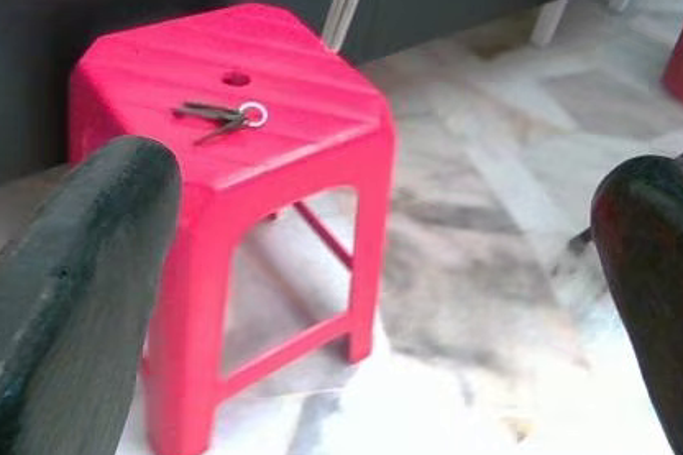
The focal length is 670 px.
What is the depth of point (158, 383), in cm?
73.8
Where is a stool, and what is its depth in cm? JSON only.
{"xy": [327, 135], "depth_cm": 64.8}
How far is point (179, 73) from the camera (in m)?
0.677
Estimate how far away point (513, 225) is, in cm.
121.0
